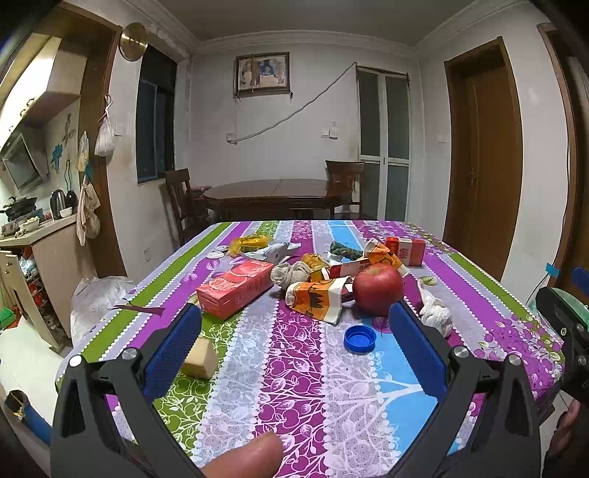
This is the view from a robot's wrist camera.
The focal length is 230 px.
Input: How far into the scene is the dark dining table, counting from the camera? In mm, please. Leave out the unit.
Output: 1254
Input: Find a red carton. Give the pixel, then the depth in mm.
Output: (236, 291), 304 mm
Input: Length of the straight line joining the spot at pixel (219, 405) and the spot at pixel (287, 198)? In mm, please. Leave out the unit.
Output: 1154
Input: Can the camera see the blue bottle cap right now? Answer yes or no.
Output: Yes.
Input: What is the distance between the camera and the spot at pixel (328, 247)? In mm, please. Leave out the unit.
Output: 554
Input: Locate the red apple and estimate the distance from the camera (mm).
Output: (378, 289), 273 mm
